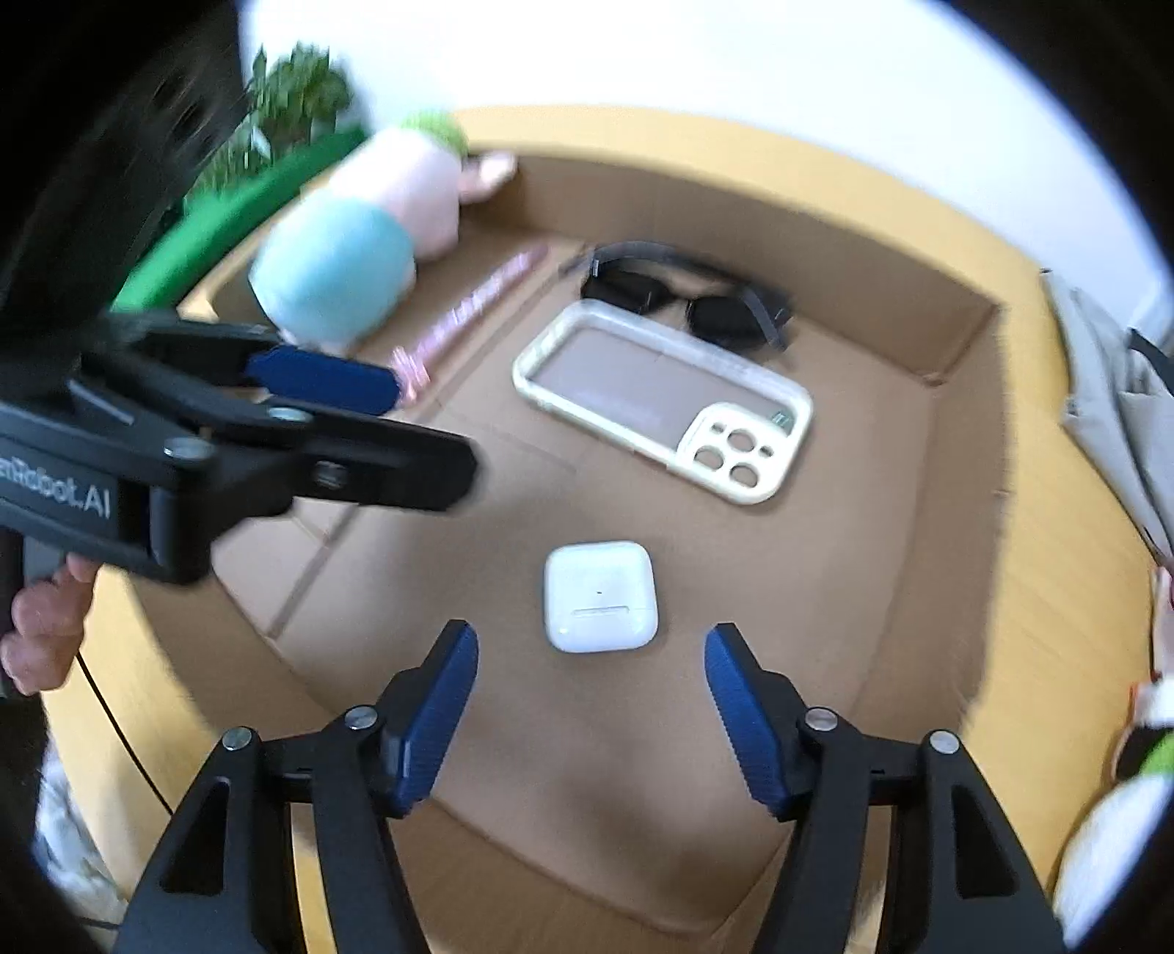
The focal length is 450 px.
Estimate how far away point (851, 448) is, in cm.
21.4
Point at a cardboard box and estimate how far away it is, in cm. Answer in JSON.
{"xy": [954, 381], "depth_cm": 19.0}
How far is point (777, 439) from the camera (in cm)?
21.3
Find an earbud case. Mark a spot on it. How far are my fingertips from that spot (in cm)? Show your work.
Where the fingertips would meet: at (595, 630), depth ≈ 12.9 cm
Earbud case: at (599, 596), depth ≈ 17.3 cm
Forward = object depth - fingertip depth = 17.3 - 12.9 = 4.4 cm
Right of the fingertips ≈ 0.2 cm
Down from the fingertips ≈ -0.2 cm
Distance = √(forward² + right² + down²) = √(4.4² + 0.2² + (-0.2)²) = 4.4 cm
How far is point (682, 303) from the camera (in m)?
0.266
